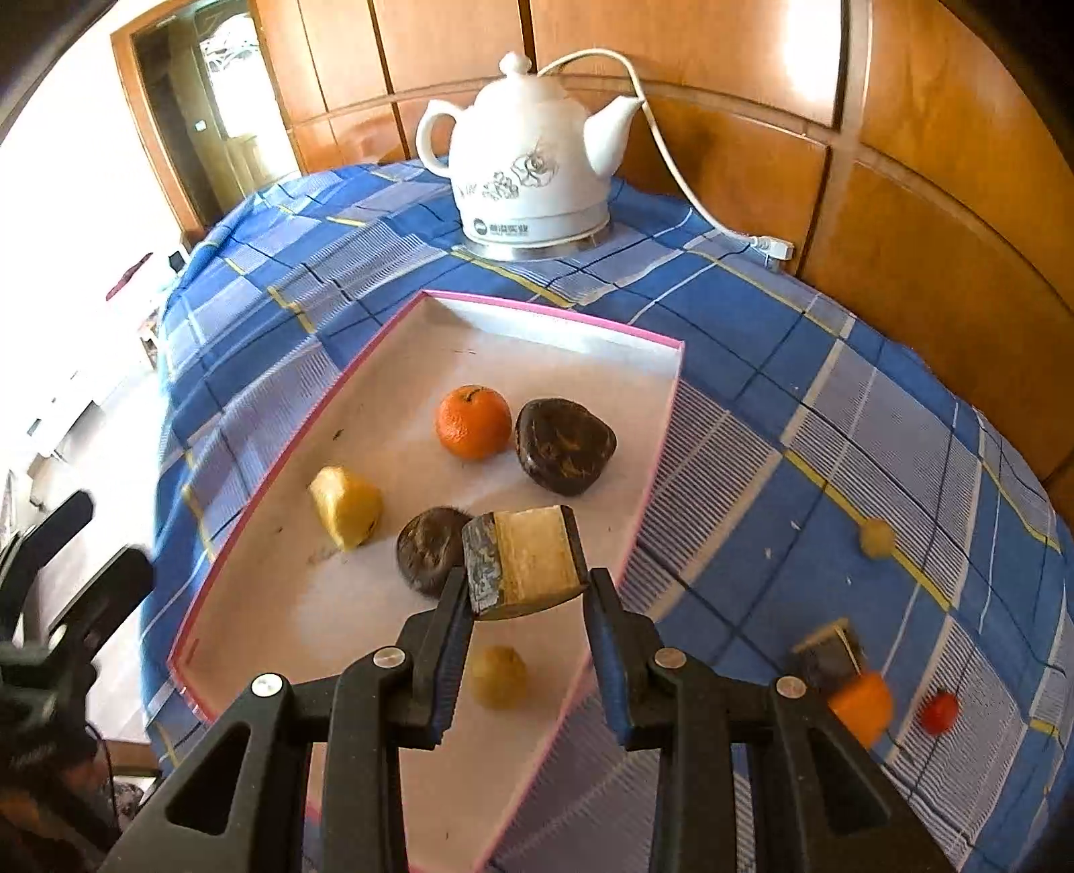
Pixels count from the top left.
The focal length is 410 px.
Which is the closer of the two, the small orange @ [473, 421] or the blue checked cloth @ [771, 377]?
It looks like the small orange is nearer.
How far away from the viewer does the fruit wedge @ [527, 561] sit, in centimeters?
About 10.1 centimeters from the camera.
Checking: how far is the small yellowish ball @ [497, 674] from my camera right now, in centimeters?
14.6 centimeters, roughly.
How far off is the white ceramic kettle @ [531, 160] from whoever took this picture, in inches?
10.4 inches from the camera.
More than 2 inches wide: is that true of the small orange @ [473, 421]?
no
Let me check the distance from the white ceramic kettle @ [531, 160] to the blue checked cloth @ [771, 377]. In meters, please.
About 0.249 meters, straight-line.
